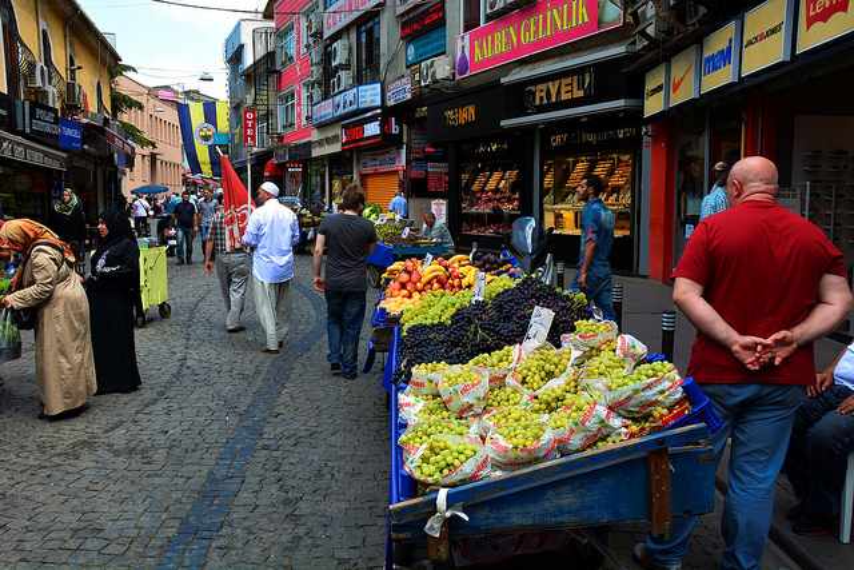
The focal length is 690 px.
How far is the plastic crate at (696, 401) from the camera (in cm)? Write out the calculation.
Edge pixels: (686, 378), (712, 434)
Physical size ≈ 28.6 cm
Size in pixels = √((712 − 686)² + (434 − 378)²) = 62 px
Distance = focal length × physical size / size in pixels = 690 × 28.6 / 62 = 318.3 cm
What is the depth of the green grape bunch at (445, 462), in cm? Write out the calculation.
Edge pixels: (414, 476), (465, 438)
Physical size ≈ 27.1 cm
Size in pixels = √((465 − 414)² + (476 − 438)²) = 64 px
Distance = focal length × physical size / size in pixels = 690 × 27.1 / 64 = 292.2 cm
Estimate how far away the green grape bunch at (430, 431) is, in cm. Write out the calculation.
Edge pixels: (398, 441), (471, 424)
Physical size ≈ 35.0 cm
Size in pixels = √((471 − 398)² + (441 − 424)²) = 75 px
Distance = focal length × physical size / size in pixels = 690 × 35.0 / 75 = 322.0 cm
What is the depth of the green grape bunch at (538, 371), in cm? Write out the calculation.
Edge pixels: (519, 382), (570, 349)
Physical size ≈ 34.3 cm
Size in pixels = √((570 − 519)² + (382 − 349)²) = 61 px
Distance = focal length × physical size / size in pixels = 690 × 34.3 / 61 = 388.0 cm
